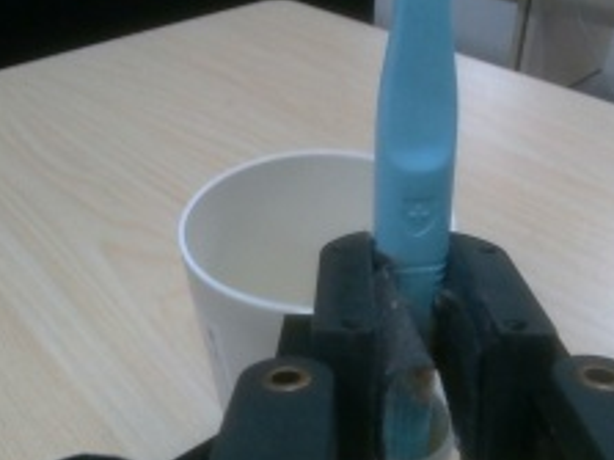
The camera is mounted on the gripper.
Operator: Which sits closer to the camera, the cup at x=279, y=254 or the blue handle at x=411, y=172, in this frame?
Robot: the blue handle
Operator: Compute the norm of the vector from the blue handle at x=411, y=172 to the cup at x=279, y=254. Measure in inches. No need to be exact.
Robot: 5 inches
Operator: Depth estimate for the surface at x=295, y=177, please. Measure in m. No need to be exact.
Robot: 0.20 metres
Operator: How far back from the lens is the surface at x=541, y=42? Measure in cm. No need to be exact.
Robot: 181 centimetres
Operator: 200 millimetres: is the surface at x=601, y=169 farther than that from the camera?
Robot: yes
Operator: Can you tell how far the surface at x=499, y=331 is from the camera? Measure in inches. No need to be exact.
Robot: 3 inches
